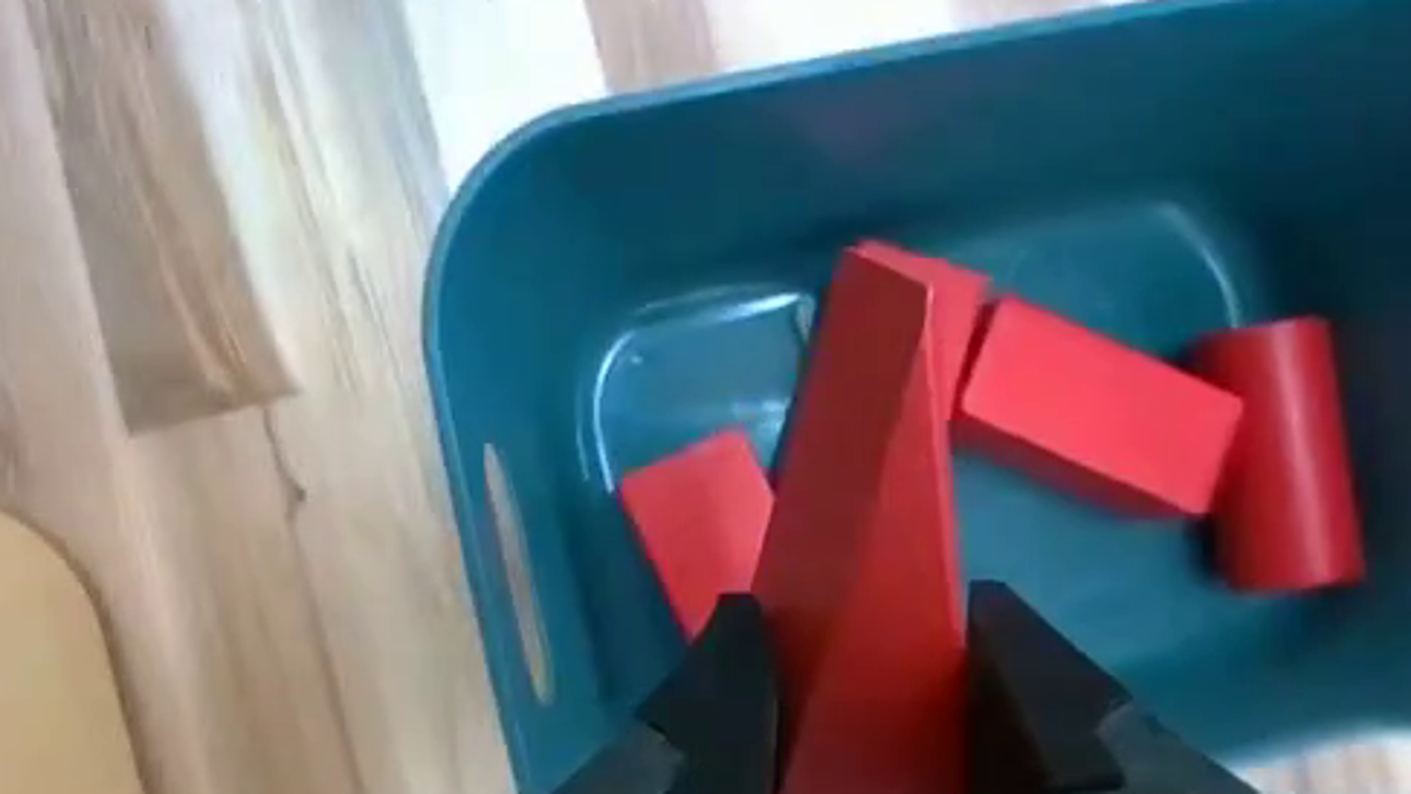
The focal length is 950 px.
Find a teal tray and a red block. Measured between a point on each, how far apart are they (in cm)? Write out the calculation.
Teal tray: at (1209, 160), depth ≈ 21.6 cm
Red block: at (1099, 418), depth ≈ 20.6 cm
Difference in the image plane ≈ 6.7 cm
Depth difference = 21.6 − 20.6 = 1.0 cm
Total distance = √(difference in the image plane² + depth difference²) = √(6.7² + 1.0²) = 6.8 cm
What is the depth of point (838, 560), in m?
0.088
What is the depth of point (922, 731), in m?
0.087
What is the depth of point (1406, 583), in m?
0.205
